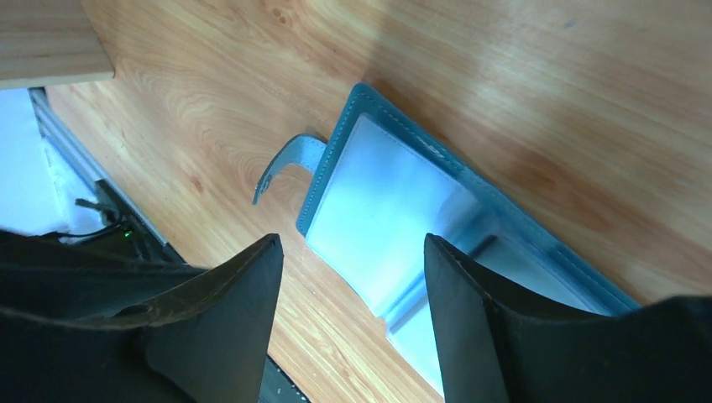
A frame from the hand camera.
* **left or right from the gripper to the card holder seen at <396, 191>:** Right
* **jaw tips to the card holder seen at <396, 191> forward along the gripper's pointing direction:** 1.6 cm
